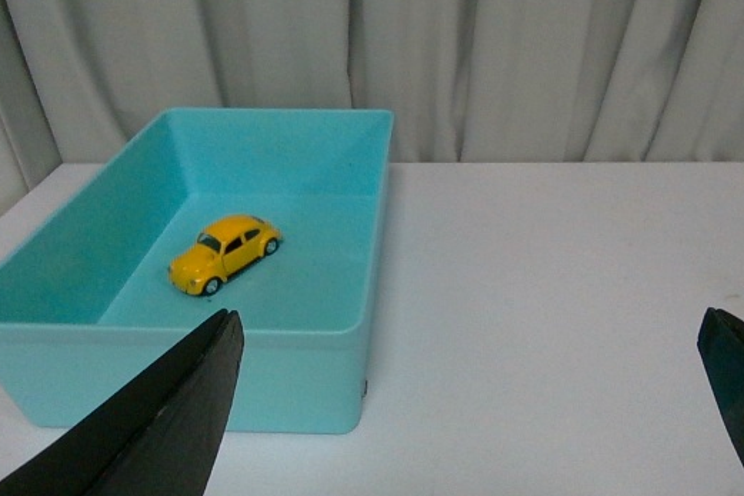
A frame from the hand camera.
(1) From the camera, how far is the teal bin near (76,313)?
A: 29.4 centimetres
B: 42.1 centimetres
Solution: B
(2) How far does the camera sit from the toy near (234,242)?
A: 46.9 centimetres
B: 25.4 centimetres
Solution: A
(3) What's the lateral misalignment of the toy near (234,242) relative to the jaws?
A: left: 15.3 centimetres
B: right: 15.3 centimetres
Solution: A
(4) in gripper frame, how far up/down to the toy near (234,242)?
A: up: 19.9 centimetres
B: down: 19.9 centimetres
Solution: B
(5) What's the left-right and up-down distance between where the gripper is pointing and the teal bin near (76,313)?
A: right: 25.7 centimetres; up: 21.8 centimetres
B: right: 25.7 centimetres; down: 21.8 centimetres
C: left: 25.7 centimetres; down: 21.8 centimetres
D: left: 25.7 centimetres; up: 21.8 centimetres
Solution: C
